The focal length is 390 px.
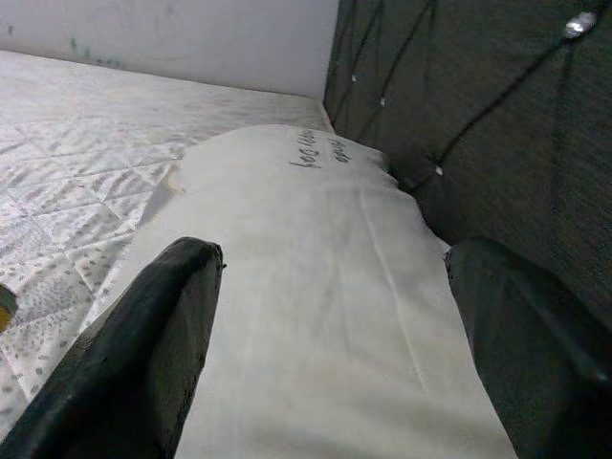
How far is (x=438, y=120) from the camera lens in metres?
0.46

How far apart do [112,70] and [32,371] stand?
3.825 feet

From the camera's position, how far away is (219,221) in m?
0.32

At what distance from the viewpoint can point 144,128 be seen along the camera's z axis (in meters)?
0.87

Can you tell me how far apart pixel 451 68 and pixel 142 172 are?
0.53 metres

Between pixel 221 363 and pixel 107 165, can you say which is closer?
pixel 221 363

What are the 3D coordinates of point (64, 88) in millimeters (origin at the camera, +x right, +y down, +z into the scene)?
(-634, -356, 1019)

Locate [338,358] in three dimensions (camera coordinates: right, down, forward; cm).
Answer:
(1.8, 7.2, 21.0)

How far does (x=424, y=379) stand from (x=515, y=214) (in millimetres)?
171

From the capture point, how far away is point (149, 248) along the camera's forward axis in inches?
12.86

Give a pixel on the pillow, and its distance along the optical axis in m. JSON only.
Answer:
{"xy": [316, 288], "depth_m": 0.248}

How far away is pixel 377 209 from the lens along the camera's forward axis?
1.131 feet

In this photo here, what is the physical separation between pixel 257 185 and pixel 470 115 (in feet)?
0.73

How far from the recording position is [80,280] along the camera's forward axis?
0.45 m

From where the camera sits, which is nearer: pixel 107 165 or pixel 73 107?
pixel 107 165

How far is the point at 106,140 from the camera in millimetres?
787

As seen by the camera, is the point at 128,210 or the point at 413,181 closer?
the point at 413,181

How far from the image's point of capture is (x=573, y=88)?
26.4 cm
